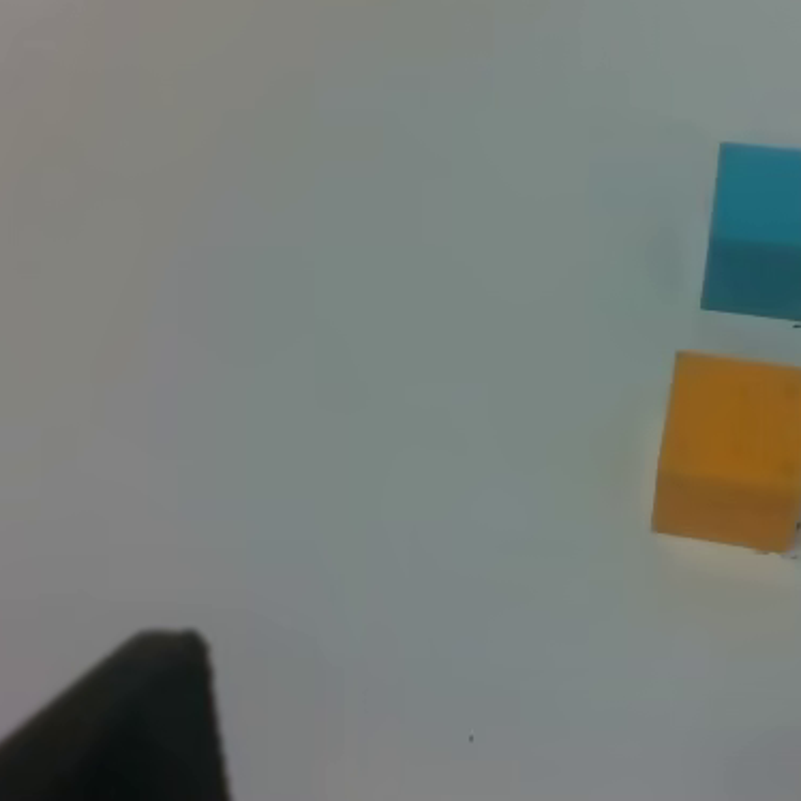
forward distance from the jaw tips along the tool axis to the blue block seen at (776, 200)	28.5cm.
required lateral move for the blue block seen at (776, 200)	Right.
fingertip-to-orange cube seen at (739, 425) lateral offset	Right 4.4cm.
